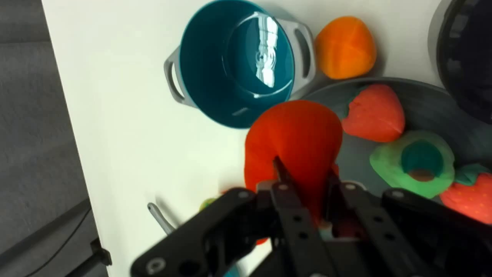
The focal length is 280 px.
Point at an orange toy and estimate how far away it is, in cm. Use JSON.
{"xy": [344, 42], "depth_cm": 24.4}
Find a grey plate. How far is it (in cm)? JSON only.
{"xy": [434, 114], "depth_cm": 26.6}
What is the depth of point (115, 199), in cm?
54.7
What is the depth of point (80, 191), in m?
1.146
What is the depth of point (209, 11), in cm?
25.3
